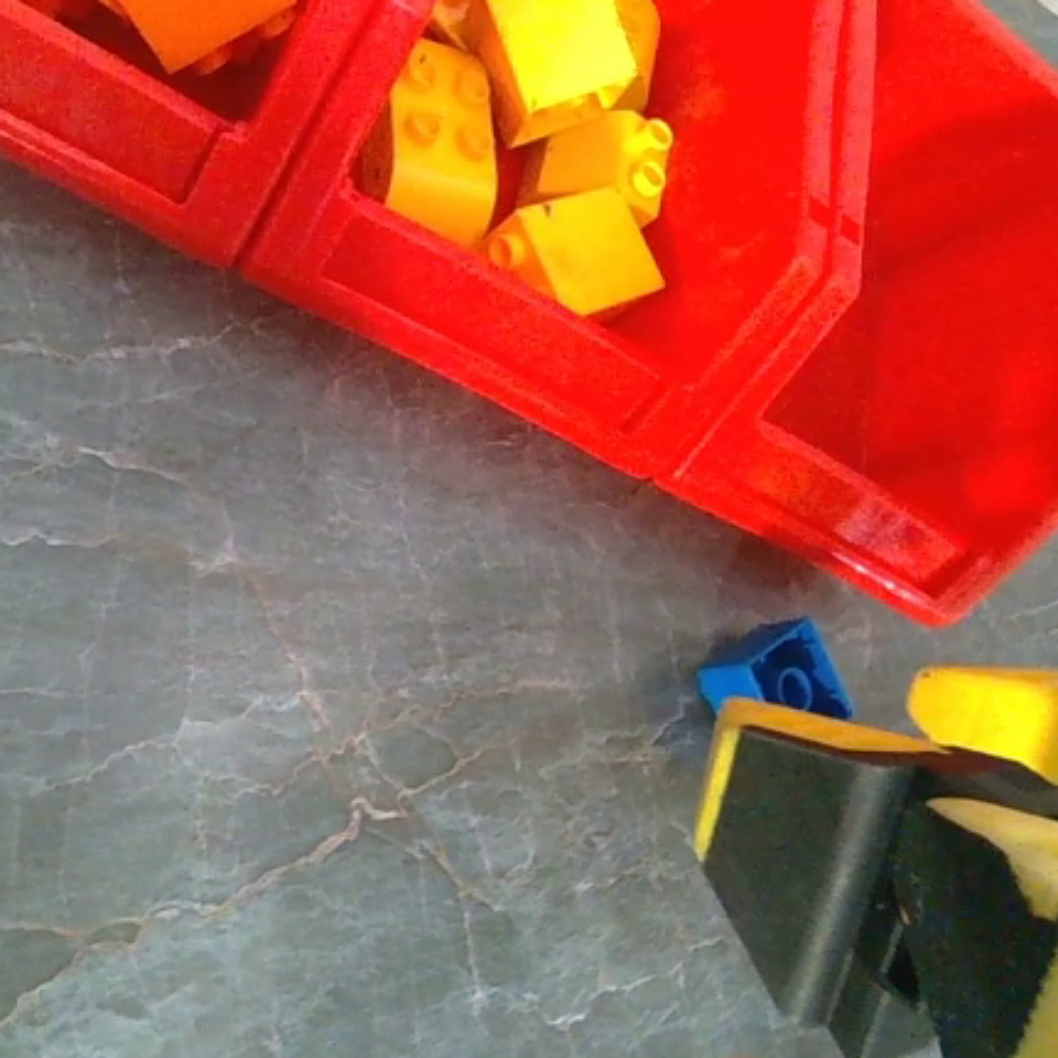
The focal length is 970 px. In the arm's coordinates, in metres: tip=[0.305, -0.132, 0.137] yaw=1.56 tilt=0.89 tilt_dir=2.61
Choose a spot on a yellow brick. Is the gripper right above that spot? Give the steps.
Yellow brick: pixel (619, 150)
Going straight down, the gripper lands at: (110, 819)
Offset right in the image ~ 0.120 m
Offset up in the image ~ 0.178 m
Image right, in the arm's axes = (cos(yaw), sin(yaw)) = (cos(1.56), sin(1.56)) = (0.011, 1.000)
Image up, in the arm's axes = (-sin(yaw), cos(yaw)) = (-1.000, 0.011)
Move = offset right * image right + offset up * image up = 0.120 * (0.011, 1.000) + 0.178 * (-1.000, 0.011) = (-0.177, 0.122) m
Goal = tip + move = (0.305, -0.132) + (-0.177, 0.122) = (0.128, -0.010) m
Distance to move = sqrt((-0.177)**2 + 0.122**2) = 0.215 m
Lined up (within 0.02 m)? 0.215 >= 0.02, so no
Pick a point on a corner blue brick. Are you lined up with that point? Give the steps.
Corner blue brick: pixel (781, 666)
Going straight down, the gripper lands at: (110, 819)
Offset right in the image ~ 0.183 m
Offset up in the image ~ 0.037 m
Image right, in the arm's axes = (cos(yaw), sin(yaw)) = (cos(1.56), sin(1.56)) = (0.011, 1.000)
Image up, in the arm's axes = (-sin(yaw), cos(yaw)) = (-1.000, 0.011)
Move = offset right * image right + offset up * image up = 0.183 * (0.011, 1.000) + 0.037 * (-1.000, 0.011) = (-0.035, 0.183) m
Goal = tip + move = (0.305, -0.132) + (-0.035, 0.183) = (0.270, 0.051) m
Distance to move = sqrt((-0.035)**2 + 0.183**2) = 0.186 m
Lined up (within 0.02 m)? 0.186 >= 0.02, so no
